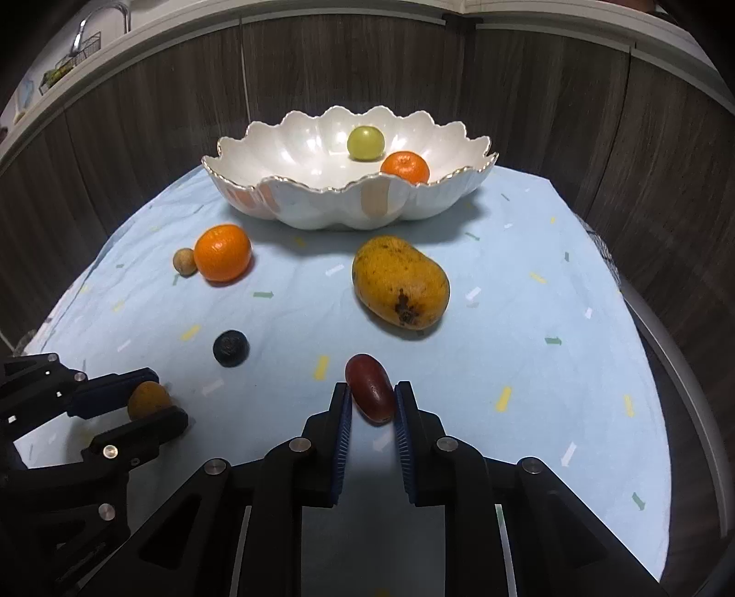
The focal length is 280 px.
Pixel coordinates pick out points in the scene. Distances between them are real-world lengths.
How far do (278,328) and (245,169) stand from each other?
209mm

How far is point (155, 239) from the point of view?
22.5cm

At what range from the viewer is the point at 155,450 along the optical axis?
0.09 meters

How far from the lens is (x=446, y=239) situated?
218 mm

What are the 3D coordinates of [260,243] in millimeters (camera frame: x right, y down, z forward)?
(-92, -60, 216)

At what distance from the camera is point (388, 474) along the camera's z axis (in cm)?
10.9

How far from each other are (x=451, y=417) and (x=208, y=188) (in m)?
0.37

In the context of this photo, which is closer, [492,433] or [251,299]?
[492,433]

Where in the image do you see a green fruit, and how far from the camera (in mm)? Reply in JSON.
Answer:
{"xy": [364, 143], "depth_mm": 293}

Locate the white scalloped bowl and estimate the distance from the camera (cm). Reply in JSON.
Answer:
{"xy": [322, 202], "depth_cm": 16.4}

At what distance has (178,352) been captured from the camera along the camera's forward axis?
146mm

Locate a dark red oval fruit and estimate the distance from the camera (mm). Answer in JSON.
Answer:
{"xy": [370, 388], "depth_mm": 116}

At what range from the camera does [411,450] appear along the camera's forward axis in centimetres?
7.8

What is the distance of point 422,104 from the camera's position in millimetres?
466

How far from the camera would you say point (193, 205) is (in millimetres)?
265

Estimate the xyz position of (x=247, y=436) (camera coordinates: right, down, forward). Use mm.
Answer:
(-59, 58, 117)

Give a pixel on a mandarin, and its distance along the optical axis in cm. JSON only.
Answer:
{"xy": [405, 167], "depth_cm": 22.8}

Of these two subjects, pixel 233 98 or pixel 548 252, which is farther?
pixel 233 98

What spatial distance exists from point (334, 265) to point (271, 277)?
46mm

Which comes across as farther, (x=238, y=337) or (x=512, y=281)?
(x=512, y=281)

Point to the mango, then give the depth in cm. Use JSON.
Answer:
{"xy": [399, 280], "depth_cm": 14.0}

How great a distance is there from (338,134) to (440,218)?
0.680ft
